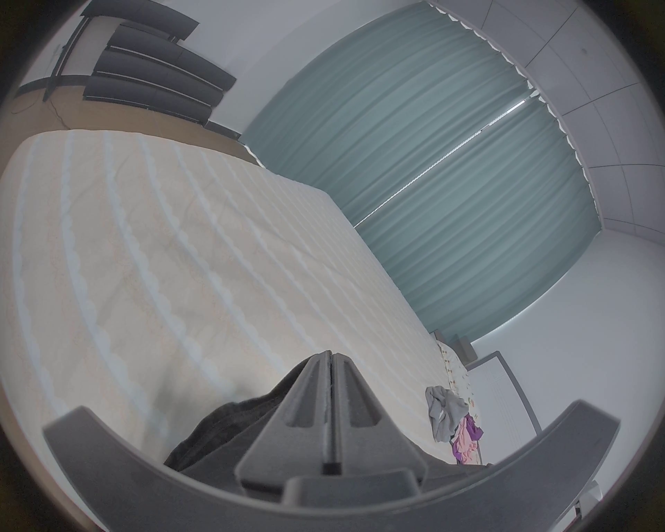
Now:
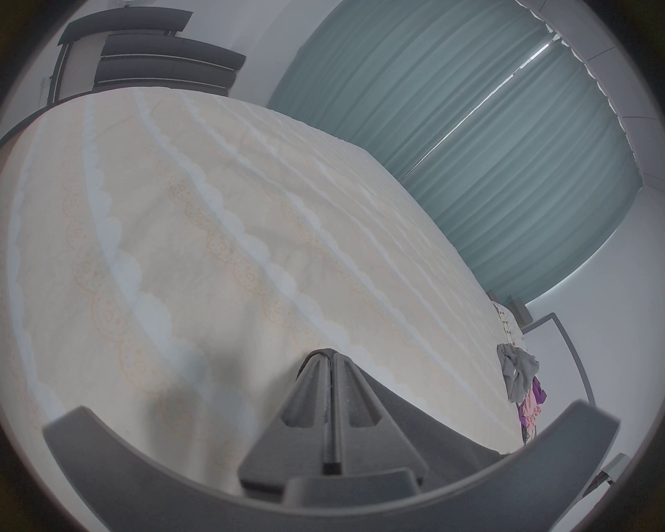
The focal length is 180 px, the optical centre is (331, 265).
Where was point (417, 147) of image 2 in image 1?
[378, 192]
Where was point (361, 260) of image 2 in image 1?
[264, 327]
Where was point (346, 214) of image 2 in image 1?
[264, 283]
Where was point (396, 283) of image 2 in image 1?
[296, 345]
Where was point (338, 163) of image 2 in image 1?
[280, 221]
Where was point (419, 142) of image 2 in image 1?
[380, 188]
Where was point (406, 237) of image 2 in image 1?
[330, 295]
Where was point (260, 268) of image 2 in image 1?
[178, 339]
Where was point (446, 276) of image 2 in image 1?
[371, 327]
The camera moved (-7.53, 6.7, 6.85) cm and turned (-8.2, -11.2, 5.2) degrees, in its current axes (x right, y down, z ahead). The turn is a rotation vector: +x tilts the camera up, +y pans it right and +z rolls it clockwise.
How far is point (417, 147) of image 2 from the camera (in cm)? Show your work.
Same point in image 1: (378, 192)
Lens distortion: too large to triangulate
Depth by eye ≈ 118.1 cm
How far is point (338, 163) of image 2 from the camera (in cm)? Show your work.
Same point in image 1: (280, 221)
Lens distortion: too large to triangulate
Depth by eye ≈ 39.7 cm
